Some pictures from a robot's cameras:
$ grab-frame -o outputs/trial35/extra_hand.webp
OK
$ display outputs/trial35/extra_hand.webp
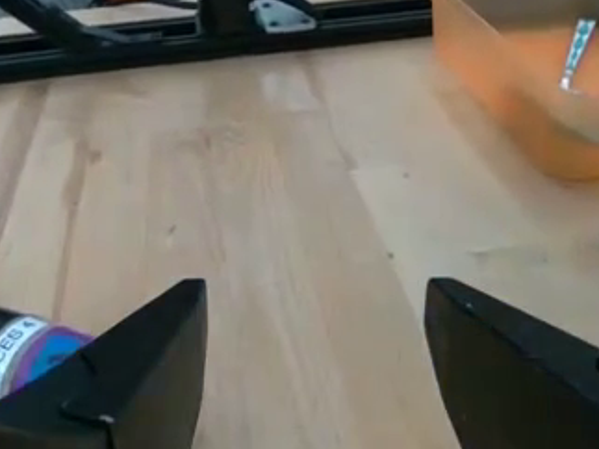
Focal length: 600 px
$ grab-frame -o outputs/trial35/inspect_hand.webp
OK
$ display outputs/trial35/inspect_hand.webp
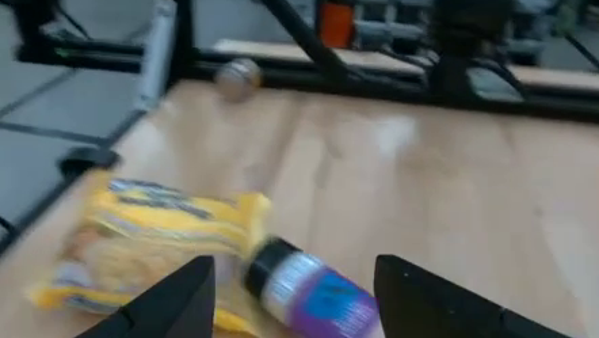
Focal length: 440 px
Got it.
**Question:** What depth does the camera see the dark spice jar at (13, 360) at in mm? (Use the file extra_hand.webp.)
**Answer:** About 239 millimeters from the camera.

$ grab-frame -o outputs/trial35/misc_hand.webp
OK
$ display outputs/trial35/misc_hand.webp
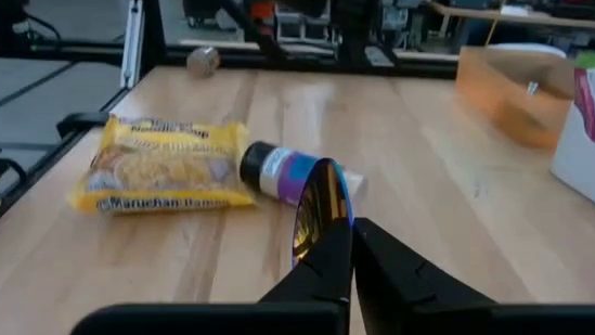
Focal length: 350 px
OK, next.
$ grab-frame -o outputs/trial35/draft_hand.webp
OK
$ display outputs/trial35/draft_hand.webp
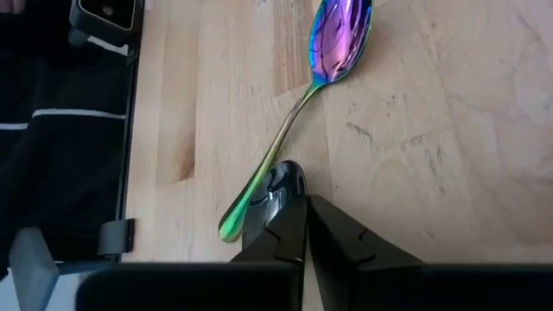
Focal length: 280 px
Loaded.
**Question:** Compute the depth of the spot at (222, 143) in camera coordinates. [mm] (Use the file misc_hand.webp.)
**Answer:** That's 346 millimeters.

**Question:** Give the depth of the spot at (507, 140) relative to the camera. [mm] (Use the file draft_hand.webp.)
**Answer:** The depth is 82 millimeters.

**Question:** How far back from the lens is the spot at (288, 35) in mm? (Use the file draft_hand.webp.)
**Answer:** About 145 millimeters from the camera.

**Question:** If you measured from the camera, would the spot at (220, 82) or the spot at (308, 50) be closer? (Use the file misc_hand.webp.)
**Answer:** Pretty sure it's the spot at (220, 82).

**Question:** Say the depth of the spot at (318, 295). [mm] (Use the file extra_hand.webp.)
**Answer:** Roughly 329 millimeters.

